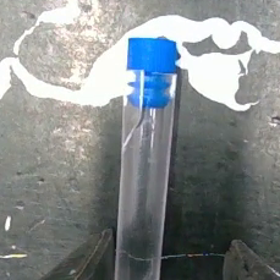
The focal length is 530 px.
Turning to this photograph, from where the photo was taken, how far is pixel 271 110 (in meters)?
0.143

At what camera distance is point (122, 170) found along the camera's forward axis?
0.481ft

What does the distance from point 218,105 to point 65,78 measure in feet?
0.138

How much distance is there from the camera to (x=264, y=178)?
145 mm

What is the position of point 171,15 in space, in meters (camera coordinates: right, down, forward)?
(0.009, -0.032, 0.142)

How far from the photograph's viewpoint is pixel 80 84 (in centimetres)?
14.7

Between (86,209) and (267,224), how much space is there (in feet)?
0.169

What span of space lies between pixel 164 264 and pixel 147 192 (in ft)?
0.076

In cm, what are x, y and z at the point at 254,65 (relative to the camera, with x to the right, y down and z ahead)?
(3.1, -2.0, 14.2)

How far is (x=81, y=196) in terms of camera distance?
150 millimetres

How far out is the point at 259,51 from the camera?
141mm

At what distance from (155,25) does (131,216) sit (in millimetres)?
52

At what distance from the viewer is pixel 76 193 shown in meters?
0.150

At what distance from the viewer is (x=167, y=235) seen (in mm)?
150
